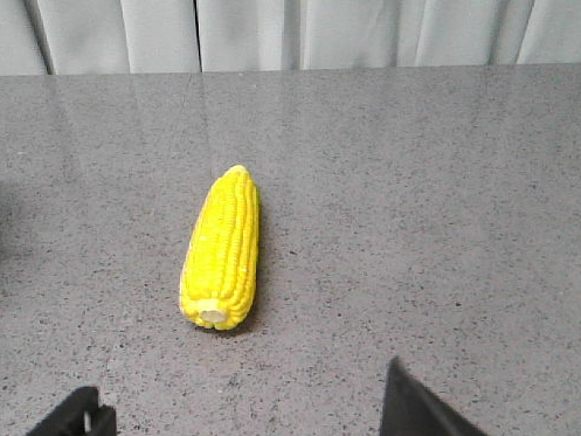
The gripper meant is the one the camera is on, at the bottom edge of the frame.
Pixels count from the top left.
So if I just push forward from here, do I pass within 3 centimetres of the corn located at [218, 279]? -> No
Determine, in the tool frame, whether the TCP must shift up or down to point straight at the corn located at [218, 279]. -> Down
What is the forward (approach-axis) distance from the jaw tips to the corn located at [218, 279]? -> 9.8 inches
